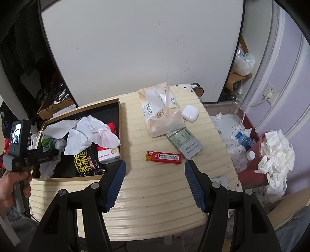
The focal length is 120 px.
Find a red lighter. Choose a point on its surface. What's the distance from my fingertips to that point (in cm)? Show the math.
Where the fingertips would meet: pixel (155, 165), depth ≈ 12.9 cm
Red lighter: pixel (165, 157), depth ≈ 24.6 cm
Forward = object depth - fingertip depth = 24.6 - 12.9 = 11.7 cm
Right of the fingertips ≈ 2.1 cm
Down from the fingertips ≈ 1.6 cm
Distance = √(forward² + right² + down²) = √(11.7² + 2.1² + 1.6²) = 12.0 cm
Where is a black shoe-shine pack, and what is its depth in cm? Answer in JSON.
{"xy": [85, 163], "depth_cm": 21.7}
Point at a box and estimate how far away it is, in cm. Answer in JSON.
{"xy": [120, 124], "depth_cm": 27.7}
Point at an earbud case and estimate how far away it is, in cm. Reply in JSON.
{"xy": [191, 113], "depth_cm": 30.4}
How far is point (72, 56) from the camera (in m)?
0.269
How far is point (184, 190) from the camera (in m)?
0.217
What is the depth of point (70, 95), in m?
0.396
